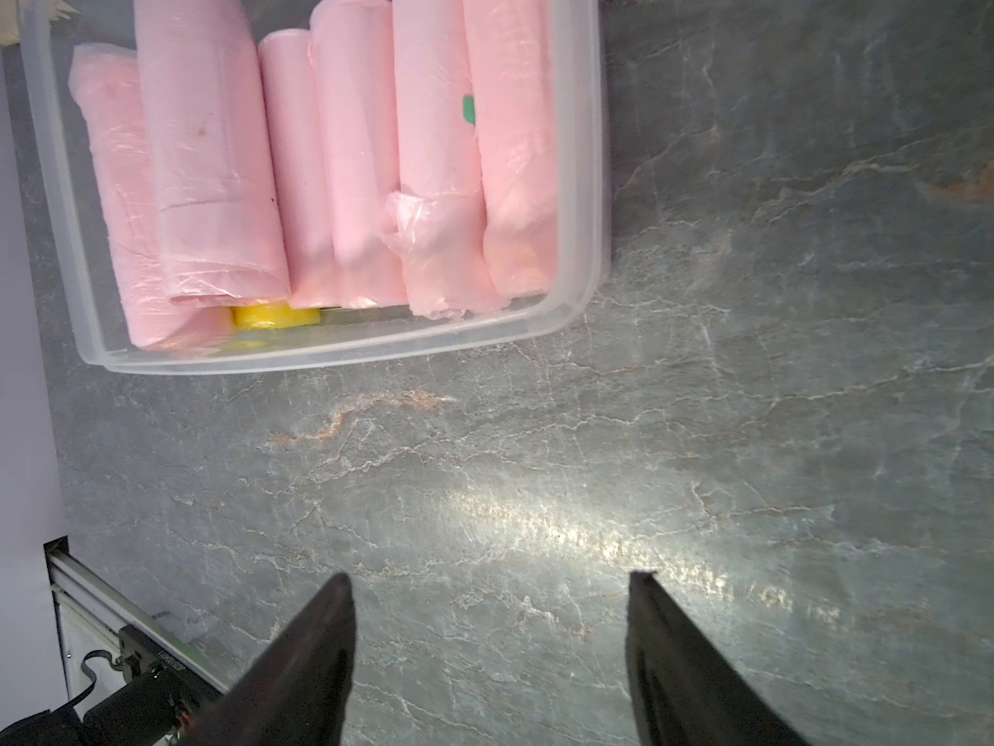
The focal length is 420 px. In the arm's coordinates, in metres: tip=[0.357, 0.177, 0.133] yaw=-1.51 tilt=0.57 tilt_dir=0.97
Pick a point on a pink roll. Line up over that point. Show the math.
Pink roll: pixel (199, 60)
Going straight down, the gripper lands at: (599, 448)
Error right in the picture ≈ -0.152 m
Error up in the picture ≈ 0.157 m
Picture right, in the arm's axes = (cos(yaw), sin(yaw)) = (cos(-1.51), sin(-1.51)) = (0.061, -0.998)
Picture up, in the arm's axes = (-sin(yaw), cos(yaw)) = (0.998, 0.061)
Move = error right × picture right + error up × picture up = -0.152 × (0.061, -0.998) + 0.157 × (0.998, 0.061) = (0.147, 0.161) m
New position = tip + move = (0.357, 0.177) + (0.147, 0.161) = (0.504, 0.338) m
Length of the move = √(0.147² + 0.161²) = 0.218 m
Lined up to begin with (within 0.02 m)? 0.218 ≥ 0.02, so no
